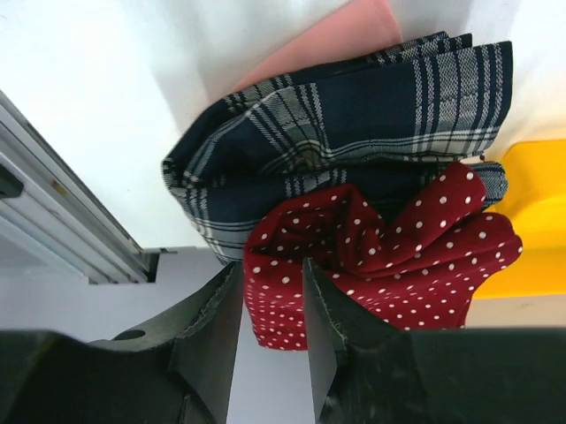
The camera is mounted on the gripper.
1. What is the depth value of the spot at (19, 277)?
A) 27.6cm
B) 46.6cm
B)
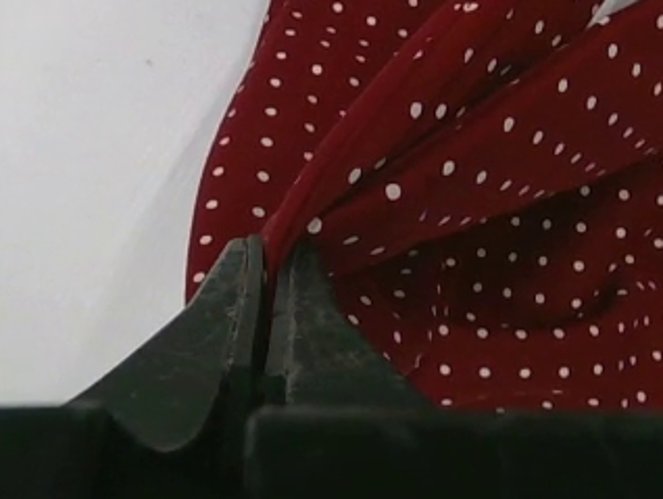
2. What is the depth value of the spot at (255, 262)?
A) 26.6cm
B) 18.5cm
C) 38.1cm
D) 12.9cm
D)
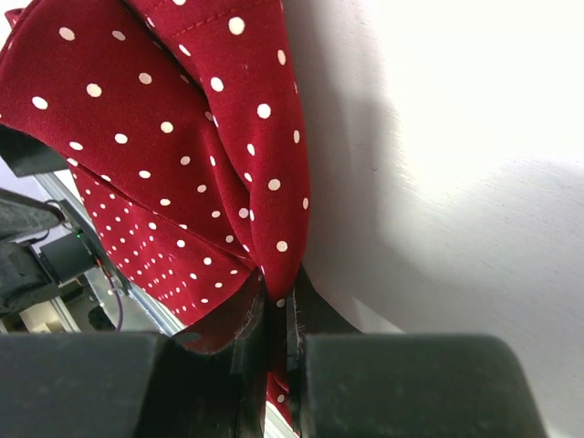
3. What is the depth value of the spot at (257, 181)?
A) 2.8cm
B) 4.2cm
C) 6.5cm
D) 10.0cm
D)
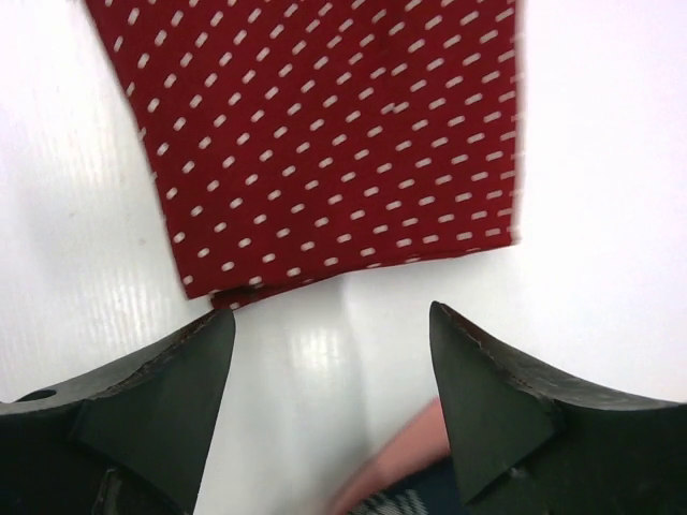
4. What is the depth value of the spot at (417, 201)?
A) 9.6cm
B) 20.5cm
B)
